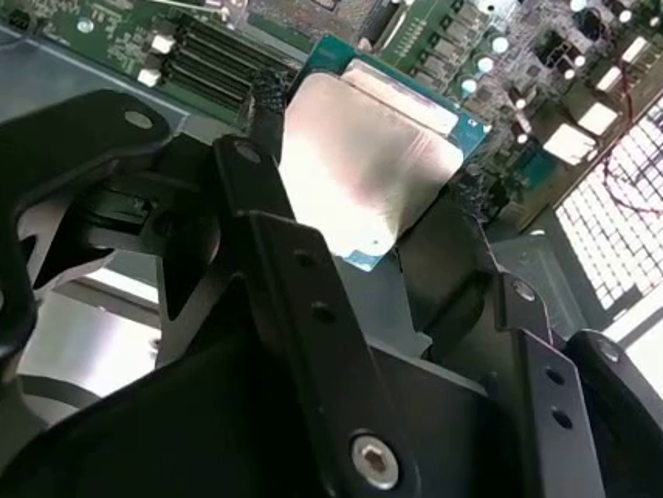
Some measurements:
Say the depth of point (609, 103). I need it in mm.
~311 millimetres
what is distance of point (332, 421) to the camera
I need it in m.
~0.066 metres
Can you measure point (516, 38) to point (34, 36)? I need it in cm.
~24.9 centimetres
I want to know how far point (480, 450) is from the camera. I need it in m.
~0.082 metres
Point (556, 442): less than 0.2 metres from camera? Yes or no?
yes
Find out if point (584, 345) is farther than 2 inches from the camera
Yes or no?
yes
